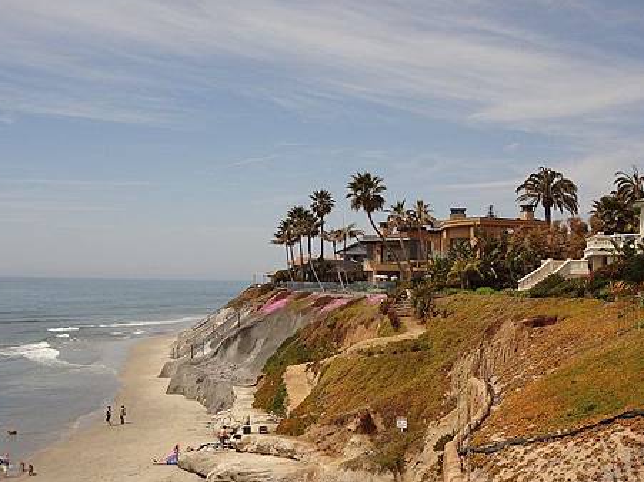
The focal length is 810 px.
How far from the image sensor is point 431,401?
35795mm

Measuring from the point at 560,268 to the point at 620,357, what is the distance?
78.7ft

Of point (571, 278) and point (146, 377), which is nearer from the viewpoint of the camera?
point (571, 278)

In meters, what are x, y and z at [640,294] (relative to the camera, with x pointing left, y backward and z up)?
(-14.16, -36.49, -2.40)

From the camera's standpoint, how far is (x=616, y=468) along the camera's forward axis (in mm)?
19402

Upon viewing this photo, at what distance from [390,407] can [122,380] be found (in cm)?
4102

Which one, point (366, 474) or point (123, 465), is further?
point (123, 465)

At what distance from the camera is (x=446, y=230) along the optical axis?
7529 cm

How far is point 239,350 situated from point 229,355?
1033 millimetres

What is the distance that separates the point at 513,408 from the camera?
26237mm

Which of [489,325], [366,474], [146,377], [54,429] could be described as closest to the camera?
[366,474]

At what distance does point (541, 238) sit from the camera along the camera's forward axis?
5873 cm

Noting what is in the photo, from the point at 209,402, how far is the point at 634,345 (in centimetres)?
3579

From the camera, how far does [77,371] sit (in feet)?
252

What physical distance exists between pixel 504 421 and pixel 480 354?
39.2 ft

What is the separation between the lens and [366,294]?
63937 millimetres

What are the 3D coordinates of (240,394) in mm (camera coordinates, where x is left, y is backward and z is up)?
(5516, -54368, -10409)

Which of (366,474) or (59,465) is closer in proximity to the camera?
(366,474)

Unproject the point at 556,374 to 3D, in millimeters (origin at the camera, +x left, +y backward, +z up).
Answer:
(-8028, -27955, -4589)

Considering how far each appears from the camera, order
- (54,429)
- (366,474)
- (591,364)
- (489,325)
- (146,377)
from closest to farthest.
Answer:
(591,364), (366,474), (489,325), (54,429), (146,377)

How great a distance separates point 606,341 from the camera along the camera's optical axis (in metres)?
29.7

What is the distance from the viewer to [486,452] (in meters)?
22.8

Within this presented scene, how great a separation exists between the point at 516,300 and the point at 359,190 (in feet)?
87.6
